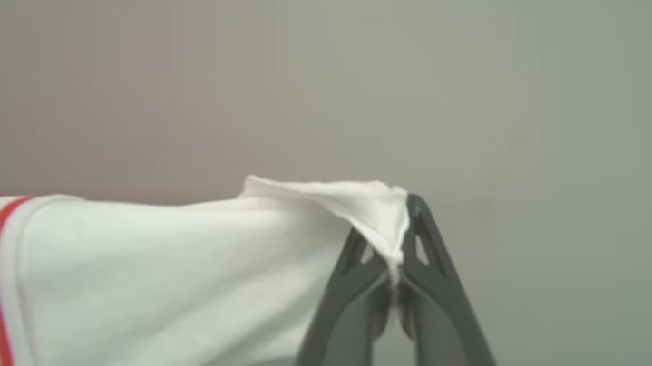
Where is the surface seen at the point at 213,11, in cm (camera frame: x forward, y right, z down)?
(22.2, -5.5, -8.5)

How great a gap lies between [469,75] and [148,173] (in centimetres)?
19.9

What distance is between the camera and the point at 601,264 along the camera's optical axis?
0.297 m

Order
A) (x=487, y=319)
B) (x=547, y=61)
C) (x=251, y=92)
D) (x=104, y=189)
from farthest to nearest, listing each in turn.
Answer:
(x=487, y=319)
(x=104, y=189)
(x=251, y=92)
(x=547, y=61)

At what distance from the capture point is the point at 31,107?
0.870 ft

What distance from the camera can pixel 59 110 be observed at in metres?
0.265

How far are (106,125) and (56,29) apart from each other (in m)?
0.056

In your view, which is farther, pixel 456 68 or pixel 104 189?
pixel 104 189

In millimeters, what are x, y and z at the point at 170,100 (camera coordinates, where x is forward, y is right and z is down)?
(254, -85, -46)

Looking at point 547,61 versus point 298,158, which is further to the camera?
point 298,158

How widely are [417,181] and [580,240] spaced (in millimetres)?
125

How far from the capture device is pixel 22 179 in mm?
298

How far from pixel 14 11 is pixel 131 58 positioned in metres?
0.059

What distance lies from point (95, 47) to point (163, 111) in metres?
0.046

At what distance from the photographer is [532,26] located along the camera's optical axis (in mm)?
208

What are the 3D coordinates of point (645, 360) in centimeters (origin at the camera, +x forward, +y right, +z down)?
(35.8, 27.6, 15.5)

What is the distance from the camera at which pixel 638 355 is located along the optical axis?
35.5cm

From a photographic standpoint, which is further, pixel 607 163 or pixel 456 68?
pixel 607 163

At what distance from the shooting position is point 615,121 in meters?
0.232

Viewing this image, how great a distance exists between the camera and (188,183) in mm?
287

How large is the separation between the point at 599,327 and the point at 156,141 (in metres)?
0.354

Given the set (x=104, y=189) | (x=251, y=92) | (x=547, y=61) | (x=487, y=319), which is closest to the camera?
(x=547, y=61)

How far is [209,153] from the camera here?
0.272 m
